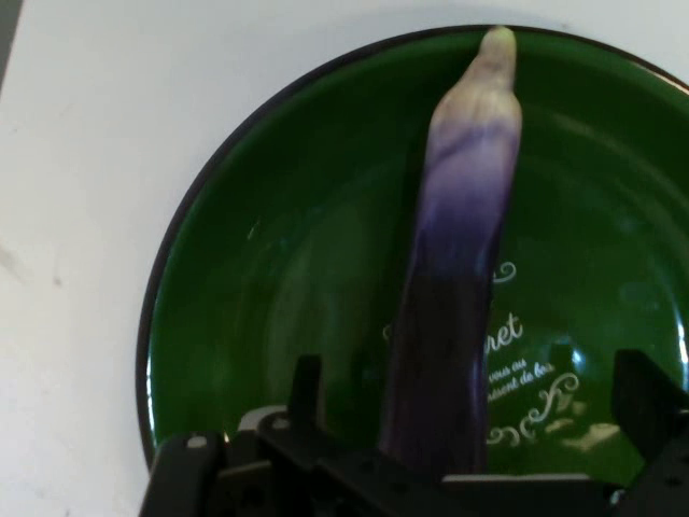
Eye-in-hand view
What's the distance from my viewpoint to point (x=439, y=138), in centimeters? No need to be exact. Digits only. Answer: 22
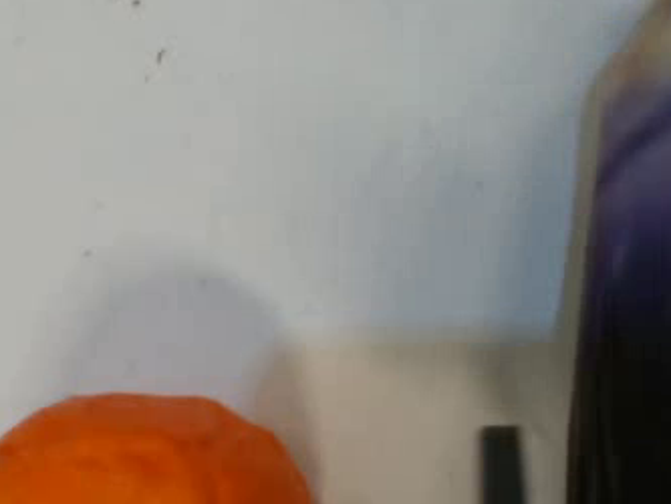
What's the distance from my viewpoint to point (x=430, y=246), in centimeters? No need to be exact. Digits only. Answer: 24
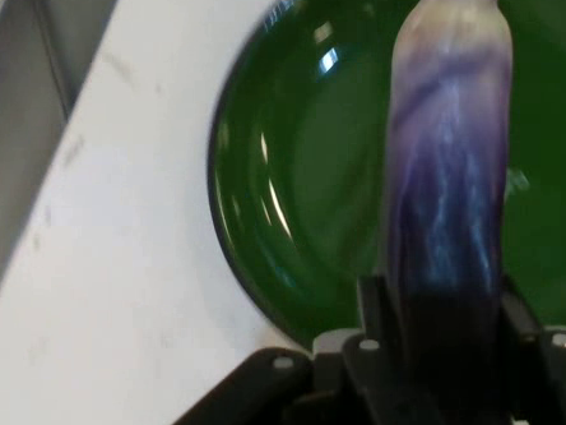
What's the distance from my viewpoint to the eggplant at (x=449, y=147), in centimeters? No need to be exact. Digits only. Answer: 15
